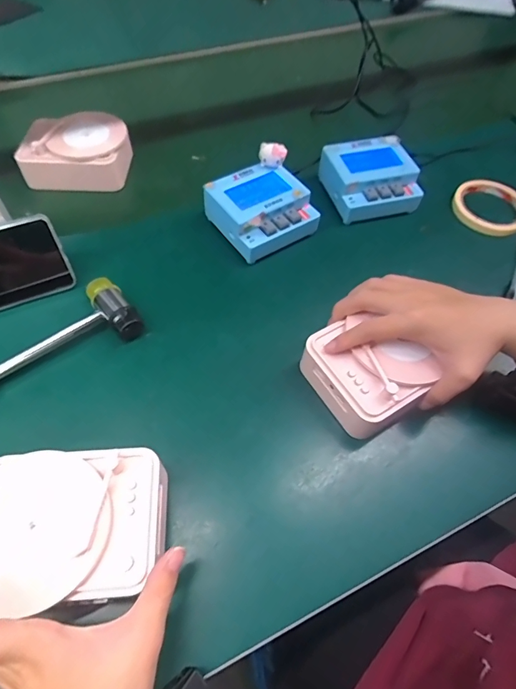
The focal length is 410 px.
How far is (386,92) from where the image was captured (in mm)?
679

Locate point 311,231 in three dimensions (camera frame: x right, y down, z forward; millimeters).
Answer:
(64, -135, 496)

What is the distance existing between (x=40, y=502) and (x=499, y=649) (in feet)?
1.063

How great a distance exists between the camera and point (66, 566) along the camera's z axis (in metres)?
0.269

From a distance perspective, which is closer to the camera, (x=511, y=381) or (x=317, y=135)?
(x=511, y=381)

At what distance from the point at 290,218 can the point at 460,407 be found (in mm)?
266

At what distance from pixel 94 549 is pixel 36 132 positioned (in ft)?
1.796

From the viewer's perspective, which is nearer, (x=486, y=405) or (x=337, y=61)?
(x=486, y=405)

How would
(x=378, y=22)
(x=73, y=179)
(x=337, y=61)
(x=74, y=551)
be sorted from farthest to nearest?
(x=378, y=22)
(x=337, y=61)
(x=73, y=179)
(x=74, y=551)

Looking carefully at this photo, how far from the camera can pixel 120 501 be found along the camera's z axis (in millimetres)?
295

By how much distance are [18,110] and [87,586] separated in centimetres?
75.2

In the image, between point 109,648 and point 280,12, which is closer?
point 109,648

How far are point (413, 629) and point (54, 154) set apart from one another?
2.197ft

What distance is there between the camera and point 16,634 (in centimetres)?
22.9

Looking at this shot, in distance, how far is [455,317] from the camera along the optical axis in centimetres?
34.2

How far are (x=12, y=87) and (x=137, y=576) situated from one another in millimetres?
784

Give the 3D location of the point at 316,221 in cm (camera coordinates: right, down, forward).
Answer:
(6.9, -14.4, 48.8)

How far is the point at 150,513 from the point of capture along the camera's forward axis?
294mm

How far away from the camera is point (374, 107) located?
688mm

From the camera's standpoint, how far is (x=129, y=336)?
41.0cm

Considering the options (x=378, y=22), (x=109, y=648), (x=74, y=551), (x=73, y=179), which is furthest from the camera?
(x=378, y=22)

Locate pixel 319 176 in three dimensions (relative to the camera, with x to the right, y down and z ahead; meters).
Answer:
(0.082, -0.225, 0.553)

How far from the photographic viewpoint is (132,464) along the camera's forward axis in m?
0.308
